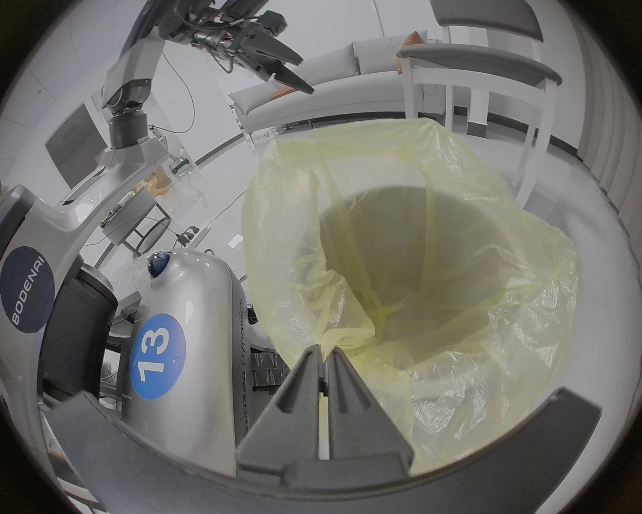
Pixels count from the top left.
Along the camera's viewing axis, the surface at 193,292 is 182mm out.
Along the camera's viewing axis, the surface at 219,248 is 657mm out.
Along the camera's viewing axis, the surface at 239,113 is 1833mm out.
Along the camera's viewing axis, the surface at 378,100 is 961mm out.
